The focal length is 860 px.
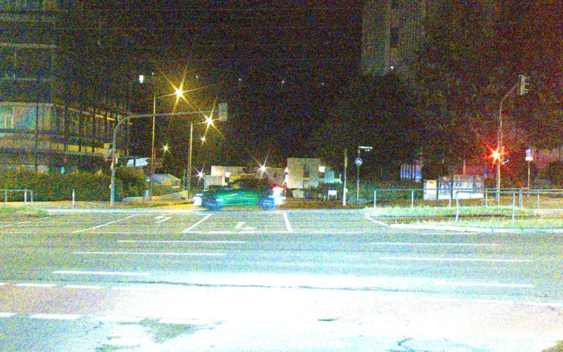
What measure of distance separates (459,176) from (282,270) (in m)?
39.3

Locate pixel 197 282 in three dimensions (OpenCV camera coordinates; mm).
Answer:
(-1229, 1495, 12820)

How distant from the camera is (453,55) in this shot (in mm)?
53321

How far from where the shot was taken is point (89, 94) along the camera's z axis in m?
68.8

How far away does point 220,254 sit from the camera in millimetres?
17142

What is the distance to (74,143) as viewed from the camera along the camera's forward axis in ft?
213

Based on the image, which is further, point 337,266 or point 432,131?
point 432,131

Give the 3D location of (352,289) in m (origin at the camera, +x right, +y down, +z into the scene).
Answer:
(1.03, 1.57, 12.50)

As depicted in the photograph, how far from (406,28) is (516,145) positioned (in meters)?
22.9

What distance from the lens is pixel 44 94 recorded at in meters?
59.4

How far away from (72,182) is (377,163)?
66.5 ft

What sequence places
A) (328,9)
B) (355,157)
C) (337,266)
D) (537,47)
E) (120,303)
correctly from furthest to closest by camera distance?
(355,157), (537,47), (328,9), (337,266), (120,303)

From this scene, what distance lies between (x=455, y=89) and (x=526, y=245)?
110 feet

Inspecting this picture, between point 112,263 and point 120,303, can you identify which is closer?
point 120,303

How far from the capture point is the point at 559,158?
6137 cm

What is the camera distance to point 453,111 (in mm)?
51336

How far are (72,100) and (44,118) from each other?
4.66 m

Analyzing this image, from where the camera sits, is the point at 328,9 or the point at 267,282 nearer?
the point at 267,282

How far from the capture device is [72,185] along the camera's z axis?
5638 centimetres

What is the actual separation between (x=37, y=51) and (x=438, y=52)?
27216 millimetres

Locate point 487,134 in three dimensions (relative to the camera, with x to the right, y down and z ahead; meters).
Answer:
(12.62, -2.41, 52.05)

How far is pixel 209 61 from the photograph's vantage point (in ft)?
103

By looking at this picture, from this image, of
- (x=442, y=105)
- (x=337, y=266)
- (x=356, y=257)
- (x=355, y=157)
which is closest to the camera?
(x=337, y=266)
